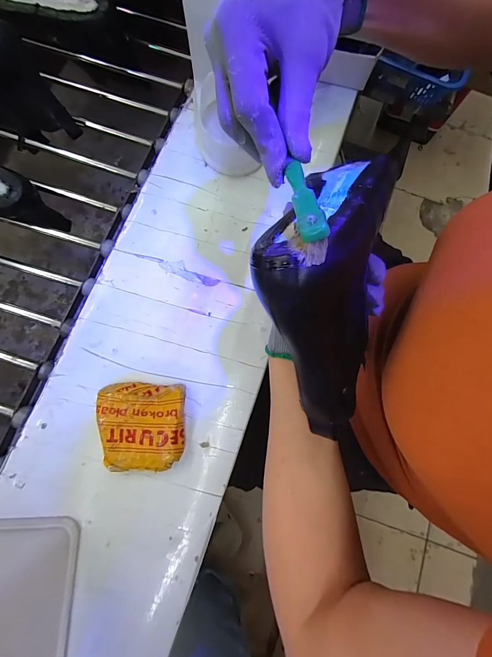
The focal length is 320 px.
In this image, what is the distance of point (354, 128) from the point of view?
47.40 inches

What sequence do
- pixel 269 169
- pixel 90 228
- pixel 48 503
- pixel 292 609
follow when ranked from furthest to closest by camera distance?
pixel 90 228, pixel 48 503, pixel 292 609, pixel 269 169

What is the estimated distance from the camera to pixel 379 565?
1056 mm

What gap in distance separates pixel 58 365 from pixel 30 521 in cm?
15.3

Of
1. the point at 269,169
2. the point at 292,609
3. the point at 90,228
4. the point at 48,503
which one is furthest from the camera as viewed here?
the point at 90,228

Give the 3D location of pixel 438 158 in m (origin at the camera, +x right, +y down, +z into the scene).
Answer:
(0.819, -0.732, 1.237)

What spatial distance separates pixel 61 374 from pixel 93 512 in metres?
0.15

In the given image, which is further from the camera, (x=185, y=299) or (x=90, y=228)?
(x=90, y=228)

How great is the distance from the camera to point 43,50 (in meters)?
0.49

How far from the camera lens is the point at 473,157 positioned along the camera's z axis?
124.1 centimetres

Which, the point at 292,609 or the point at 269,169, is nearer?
the point at 269,169

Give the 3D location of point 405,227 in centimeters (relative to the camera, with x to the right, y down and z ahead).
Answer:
(65.4, -42.1, 123.4)

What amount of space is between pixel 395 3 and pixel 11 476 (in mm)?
545

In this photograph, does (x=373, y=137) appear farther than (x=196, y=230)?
Yes

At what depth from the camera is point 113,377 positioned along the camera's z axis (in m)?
0.39

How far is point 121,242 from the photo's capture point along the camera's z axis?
16.10 inches

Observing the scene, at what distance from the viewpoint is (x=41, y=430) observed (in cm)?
38.4

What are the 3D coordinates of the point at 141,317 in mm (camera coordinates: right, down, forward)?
(-126, -18, 401)

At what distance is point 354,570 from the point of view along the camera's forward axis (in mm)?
242

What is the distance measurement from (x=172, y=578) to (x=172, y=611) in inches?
1.21

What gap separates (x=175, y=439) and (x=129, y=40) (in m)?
0.59

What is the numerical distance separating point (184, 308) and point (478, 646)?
1.132 feet

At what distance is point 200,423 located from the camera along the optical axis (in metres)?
0.39
